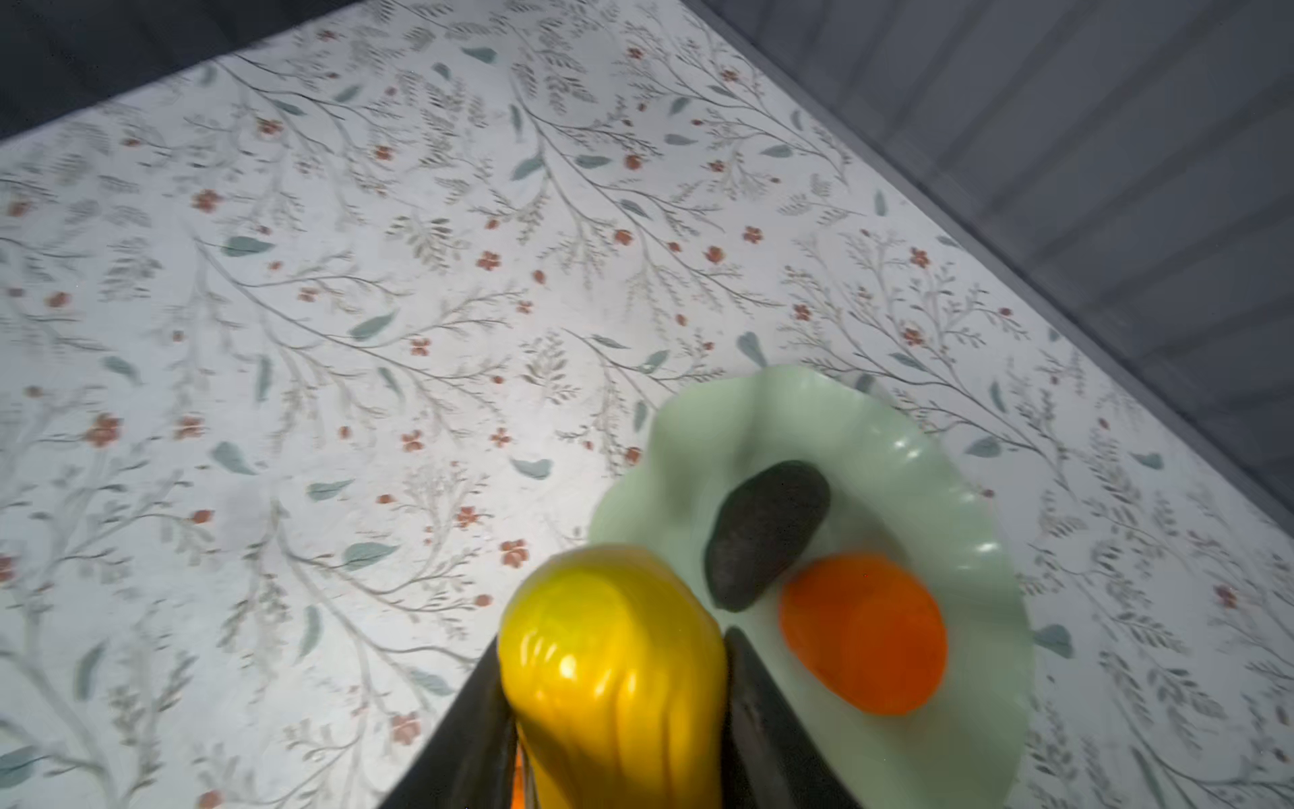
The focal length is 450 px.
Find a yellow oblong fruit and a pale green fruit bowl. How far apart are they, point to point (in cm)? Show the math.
Yellow oblong fruit: pixel (613, 664), depth ≈ 7.0 cm
Pale green fruit bowl: pixel (937, 756), depth ≈ 21.8 cm
Gap in the image plane ≈ 19.6 cm
Depth gap = 21.8 - 7.0 = 14.8 cm
Total distance = √(gap in the image plane² + depth gap²) = √(19.6² + 14.8²) = 24.6 cm
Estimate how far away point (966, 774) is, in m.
0.208
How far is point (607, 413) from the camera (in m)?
0.310
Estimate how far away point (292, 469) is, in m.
0.276
